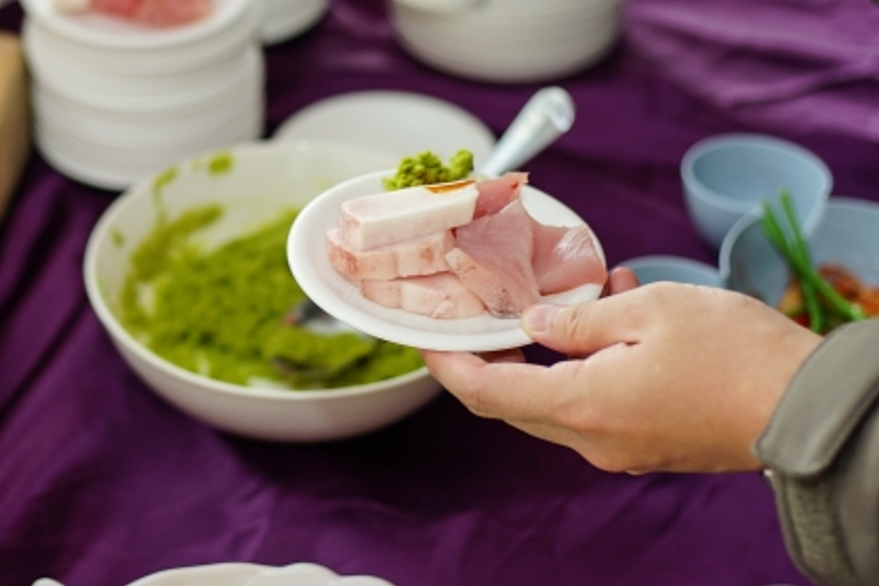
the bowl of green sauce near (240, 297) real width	5 in
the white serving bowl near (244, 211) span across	5 in
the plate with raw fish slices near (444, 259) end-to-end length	4 in
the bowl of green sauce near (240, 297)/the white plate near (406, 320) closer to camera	The white plate
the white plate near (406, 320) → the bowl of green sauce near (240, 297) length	6 in
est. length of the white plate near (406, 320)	4 in
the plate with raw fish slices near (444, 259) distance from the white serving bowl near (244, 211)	8 in
